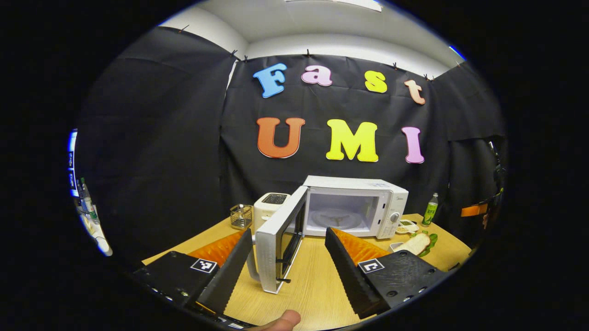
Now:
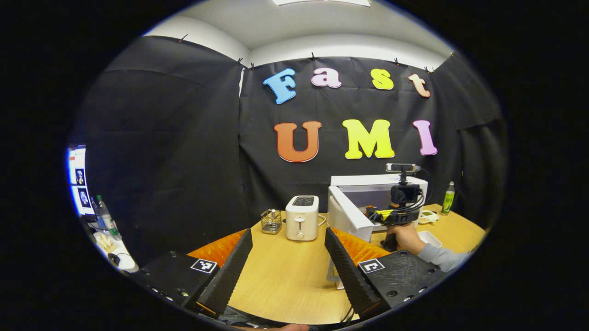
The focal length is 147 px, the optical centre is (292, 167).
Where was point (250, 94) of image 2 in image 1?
[238, 86]
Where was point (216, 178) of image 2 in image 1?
[194, 168]
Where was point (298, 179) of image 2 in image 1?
[275, 175]
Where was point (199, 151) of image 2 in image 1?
[179, 140]
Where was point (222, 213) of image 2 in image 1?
[196, 204]
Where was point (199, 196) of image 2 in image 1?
[175, 185]
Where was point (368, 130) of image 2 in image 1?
[353, 132]
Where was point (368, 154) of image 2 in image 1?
[350, 156]
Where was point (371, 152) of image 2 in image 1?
[353, 154]
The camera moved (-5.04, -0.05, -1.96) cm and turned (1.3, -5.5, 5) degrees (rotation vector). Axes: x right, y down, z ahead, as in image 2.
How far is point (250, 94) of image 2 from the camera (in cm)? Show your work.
Same point in image 1: (238, 86)
Lens distortion: too large to triangulate
Depth by eye ≈ 96.2 cm
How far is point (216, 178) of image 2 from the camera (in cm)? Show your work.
Same point in image 1: (194, 168)
Lens distortion: too large to triangulate
Depth by eye ≈ 79.0 cm
